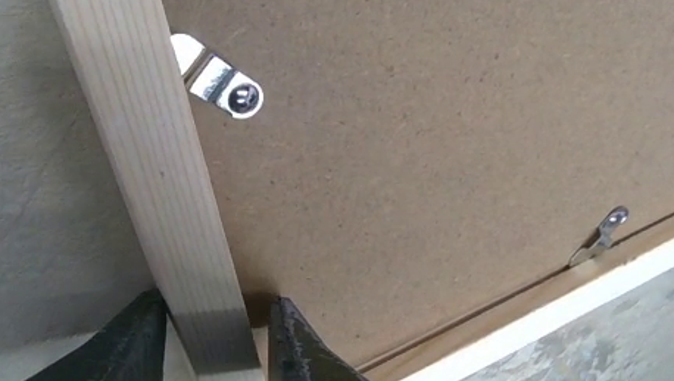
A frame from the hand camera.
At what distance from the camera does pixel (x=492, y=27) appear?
approx. 0.143 m

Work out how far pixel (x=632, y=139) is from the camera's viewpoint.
approx. 0.191 m

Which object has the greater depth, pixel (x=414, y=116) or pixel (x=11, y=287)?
pixel (x=414, y=116)

